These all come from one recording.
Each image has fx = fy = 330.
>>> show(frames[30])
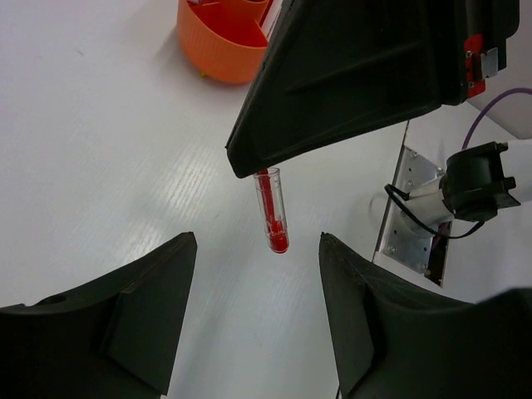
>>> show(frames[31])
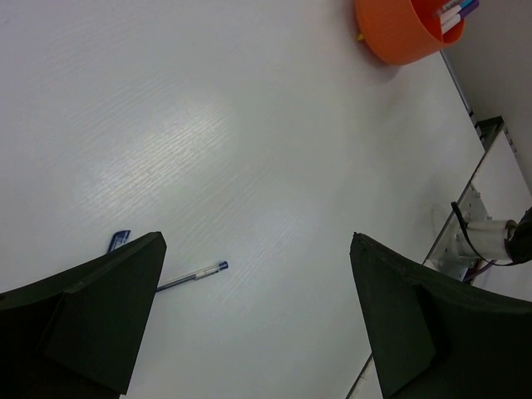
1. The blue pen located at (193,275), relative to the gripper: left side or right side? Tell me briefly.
From what I can see, left.
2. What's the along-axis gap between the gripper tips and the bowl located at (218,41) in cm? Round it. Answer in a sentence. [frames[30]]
That'd be 31 cm.
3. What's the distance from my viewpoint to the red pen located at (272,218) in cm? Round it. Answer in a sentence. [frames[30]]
It's about 13 cm away.
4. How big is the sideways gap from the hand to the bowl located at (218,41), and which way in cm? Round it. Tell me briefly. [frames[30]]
Maybe 5 cm left.
